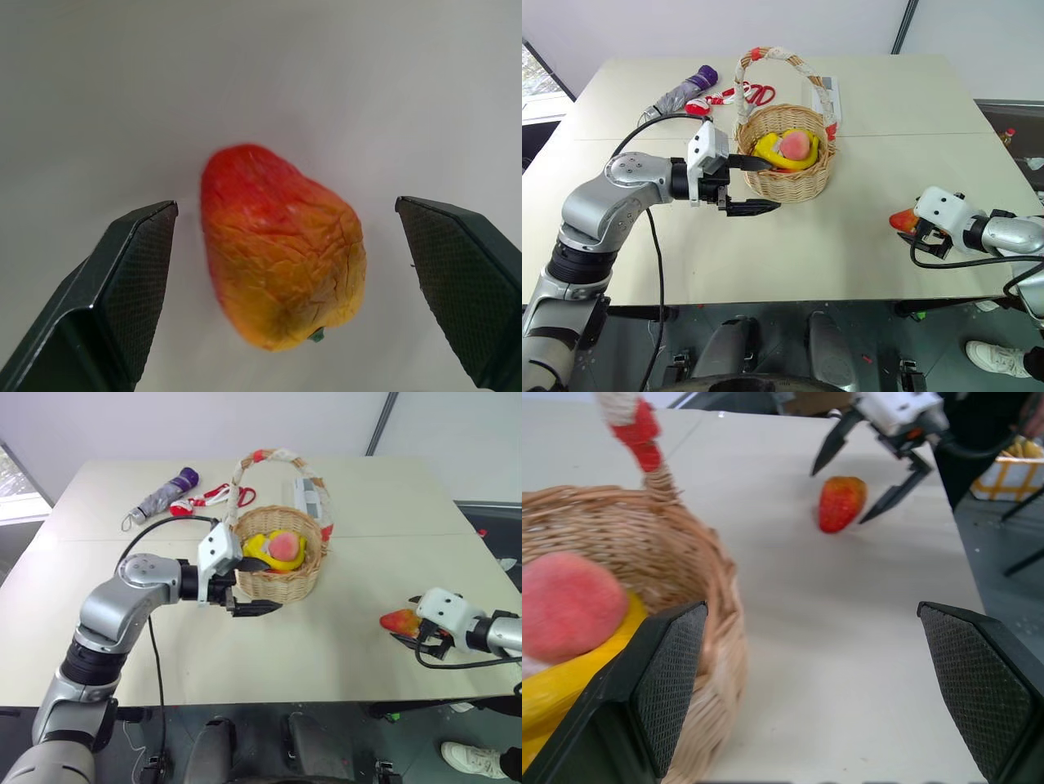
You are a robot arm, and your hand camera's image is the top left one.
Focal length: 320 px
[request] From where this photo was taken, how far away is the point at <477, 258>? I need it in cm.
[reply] That's 6.6 centimetres.
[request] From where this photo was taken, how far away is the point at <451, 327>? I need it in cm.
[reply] That's 7.5 centimetres.
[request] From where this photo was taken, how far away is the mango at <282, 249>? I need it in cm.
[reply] That's 8.8 centimetres.
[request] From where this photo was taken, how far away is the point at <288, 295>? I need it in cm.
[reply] That's 8.7 centimetres.
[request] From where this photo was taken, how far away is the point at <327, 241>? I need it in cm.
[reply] That's 9.3 centimetres.
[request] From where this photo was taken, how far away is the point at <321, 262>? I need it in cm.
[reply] That's 9.1 centimetres.
